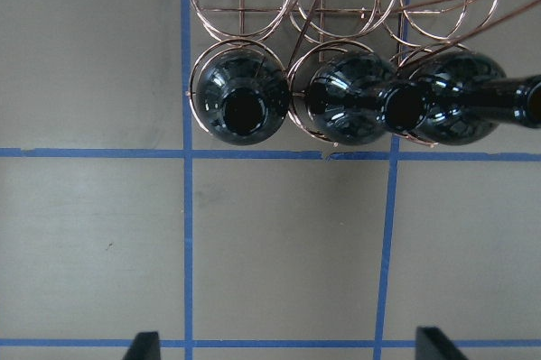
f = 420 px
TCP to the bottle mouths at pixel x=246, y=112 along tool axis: 7.4 centimetres.
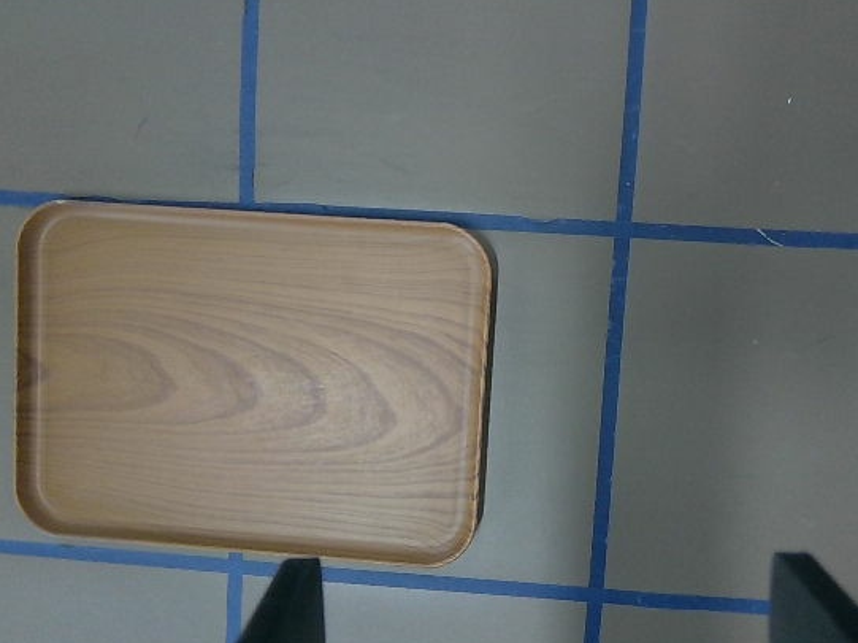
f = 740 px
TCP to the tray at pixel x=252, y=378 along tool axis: 32.6 centimetres.
